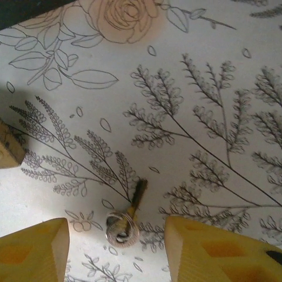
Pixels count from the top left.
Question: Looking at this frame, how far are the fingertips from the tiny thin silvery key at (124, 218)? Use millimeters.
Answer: 13 millimeters

